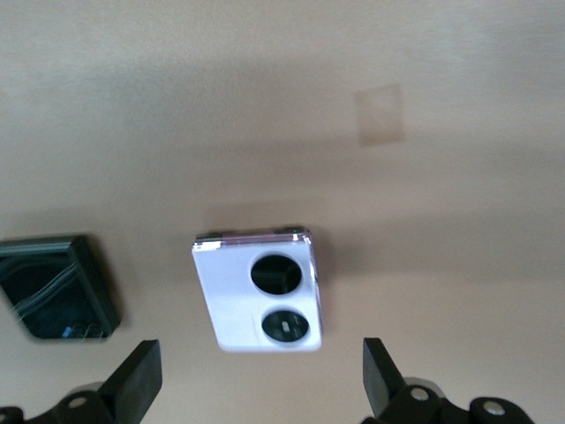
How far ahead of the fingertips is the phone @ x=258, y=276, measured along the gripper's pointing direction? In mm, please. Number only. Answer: 45
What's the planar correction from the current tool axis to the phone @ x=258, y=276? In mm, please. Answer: left: 6; up: 22
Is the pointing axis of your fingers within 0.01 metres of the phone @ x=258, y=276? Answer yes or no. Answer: no
